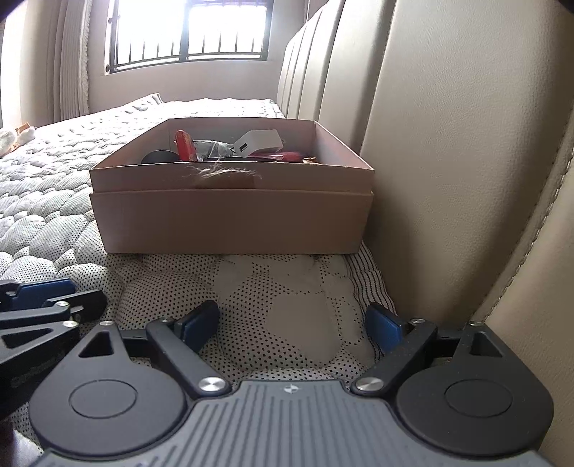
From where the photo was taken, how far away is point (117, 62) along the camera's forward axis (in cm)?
150.9

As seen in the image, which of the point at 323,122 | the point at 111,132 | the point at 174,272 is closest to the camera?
the point at 174,272

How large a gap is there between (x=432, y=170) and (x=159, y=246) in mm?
186

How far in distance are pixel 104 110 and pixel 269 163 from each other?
2465 millimetres

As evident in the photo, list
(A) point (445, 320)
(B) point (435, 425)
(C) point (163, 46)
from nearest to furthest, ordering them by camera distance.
(B) point (435, 425) < (A) point (445, 320) < (C) point (163, 46)

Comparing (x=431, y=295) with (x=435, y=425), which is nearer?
(x=435, y=425)

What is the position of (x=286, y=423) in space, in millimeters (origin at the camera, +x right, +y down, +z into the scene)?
(-1, 36, 44)

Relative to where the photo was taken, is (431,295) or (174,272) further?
(174,272)

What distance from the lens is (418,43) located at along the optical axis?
5.13 inches

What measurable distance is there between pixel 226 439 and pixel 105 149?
21.61 inches

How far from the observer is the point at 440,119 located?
4.76 inches

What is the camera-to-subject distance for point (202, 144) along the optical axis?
0.246 meters

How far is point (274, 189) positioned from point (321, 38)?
0.417 m

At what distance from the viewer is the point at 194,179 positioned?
15.4 cm

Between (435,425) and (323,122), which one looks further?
(323,122)

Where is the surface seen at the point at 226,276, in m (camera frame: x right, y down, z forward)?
(-0.043, 0.023, 0.172)

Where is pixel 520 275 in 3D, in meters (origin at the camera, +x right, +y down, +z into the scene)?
(0.090, 0.013, 0.076)

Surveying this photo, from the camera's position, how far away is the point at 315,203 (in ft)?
0.571

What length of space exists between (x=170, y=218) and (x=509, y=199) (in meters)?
0.189

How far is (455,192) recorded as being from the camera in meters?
0.113

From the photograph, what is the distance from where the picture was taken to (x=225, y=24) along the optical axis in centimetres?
154.4

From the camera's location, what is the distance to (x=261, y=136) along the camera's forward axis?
258 millimetres

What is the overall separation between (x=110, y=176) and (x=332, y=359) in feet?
0.578
